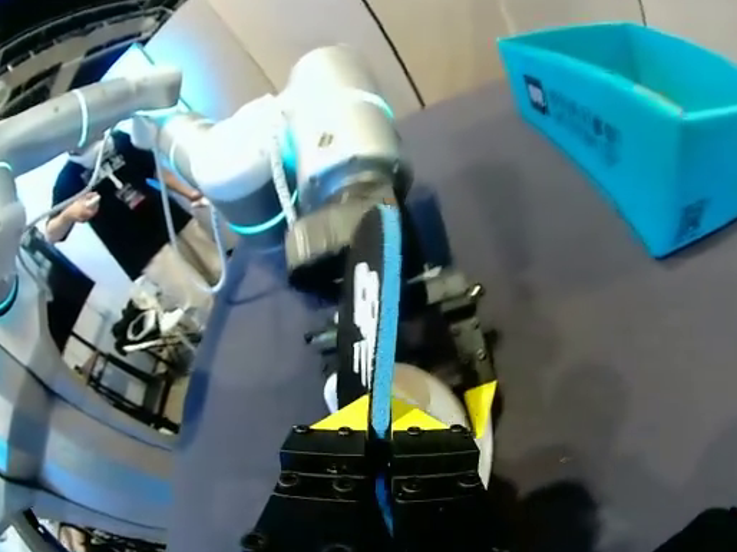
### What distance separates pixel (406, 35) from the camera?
105.3 cm or so.

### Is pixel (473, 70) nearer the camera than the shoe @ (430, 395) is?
No

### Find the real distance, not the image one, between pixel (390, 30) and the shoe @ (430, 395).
That's roughly 148.5 cm.

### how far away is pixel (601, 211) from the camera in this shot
Roughly 24.2 cm.

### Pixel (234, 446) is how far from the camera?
Estimated at 29.4 cm.

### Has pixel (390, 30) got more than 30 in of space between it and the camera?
Yes

